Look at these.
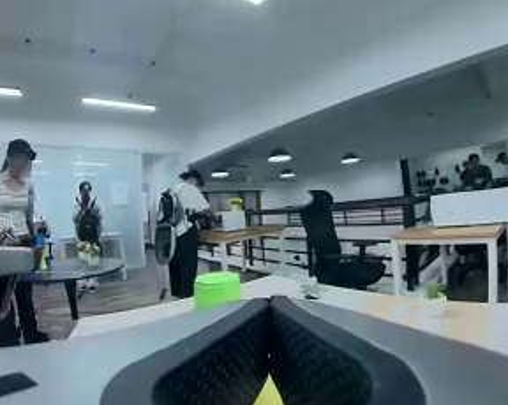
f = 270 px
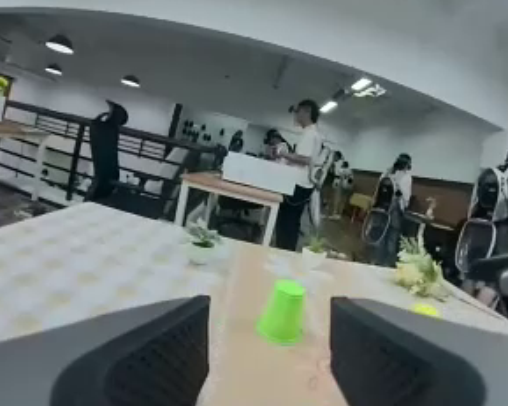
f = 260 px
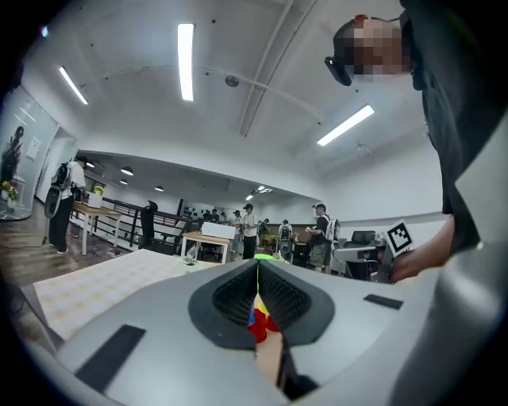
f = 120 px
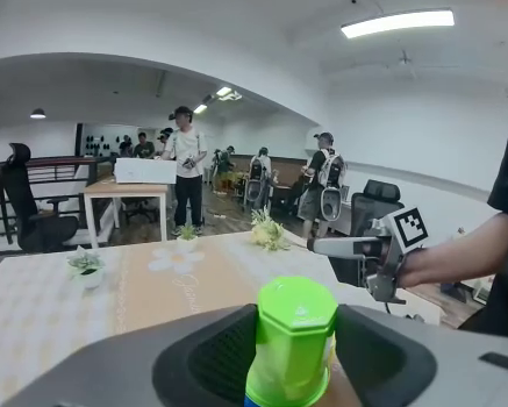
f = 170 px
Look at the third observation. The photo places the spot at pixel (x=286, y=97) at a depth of 1.73 m.
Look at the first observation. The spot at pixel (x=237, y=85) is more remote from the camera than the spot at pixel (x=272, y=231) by 1.02 m.
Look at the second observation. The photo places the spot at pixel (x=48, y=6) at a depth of 2.16 m.
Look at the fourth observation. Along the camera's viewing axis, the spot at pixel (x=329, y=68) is 2.89 m out.
